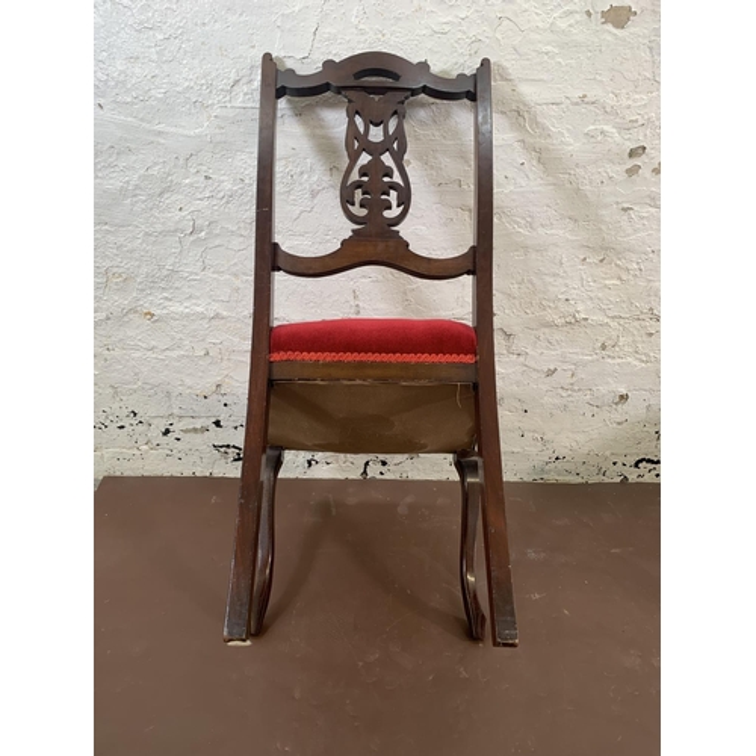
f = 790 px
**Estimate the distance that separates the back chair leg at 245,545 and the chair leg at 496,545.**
Best guess: 0.42 meters.

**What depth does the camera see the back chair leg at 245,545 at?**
It's 1.30 meters away.

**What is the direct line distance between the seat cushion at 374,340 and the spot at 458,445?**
I get 0.25 meters.

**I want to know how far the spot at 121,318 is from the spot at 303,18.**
Estimated: 0.76 meters.

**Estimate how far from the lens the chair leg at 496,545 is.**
1.30 meters or so.

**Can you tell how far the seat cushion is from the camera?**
1.31 meters.

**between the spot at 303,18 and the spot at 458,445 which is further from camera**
It's the spot at 303,18.

